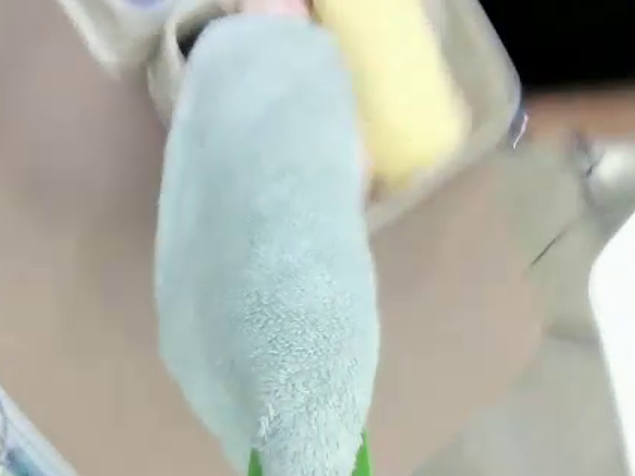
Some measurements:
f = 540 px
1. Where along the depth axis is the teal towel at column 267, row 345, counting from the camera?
13.8 centimeters
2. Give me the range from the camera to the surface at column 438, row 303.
64.8 centimeters
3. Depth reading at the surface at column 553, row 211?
191.1 centimeters
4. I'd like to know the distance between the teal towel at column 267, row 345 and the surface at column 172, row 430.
45.3 centimeters
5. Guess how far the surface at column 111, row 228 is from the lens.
49.9 centimeters
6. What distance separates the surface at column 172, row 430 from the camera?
53.3 centimeters
